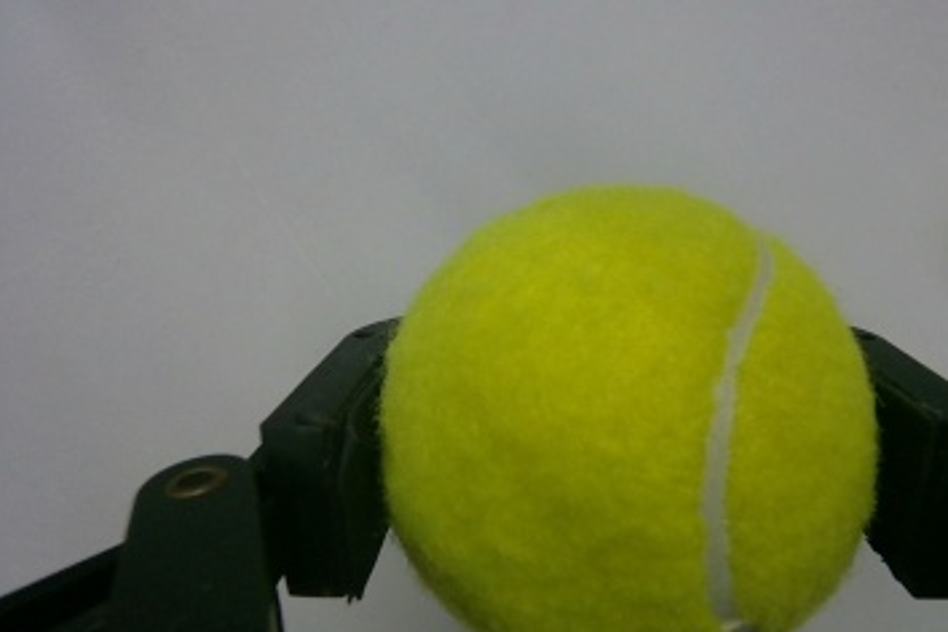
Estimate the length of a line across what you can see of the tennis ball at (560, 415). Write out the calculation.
Real size ≈ 5.6 cm
Endpoints: (381, 415), (871, 415)
Apparent size = 871 - 381 = 490 px
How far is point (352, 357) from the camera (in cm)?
8.3
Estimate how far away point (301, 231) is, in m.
0.16
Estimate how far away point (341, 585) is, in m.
0.07
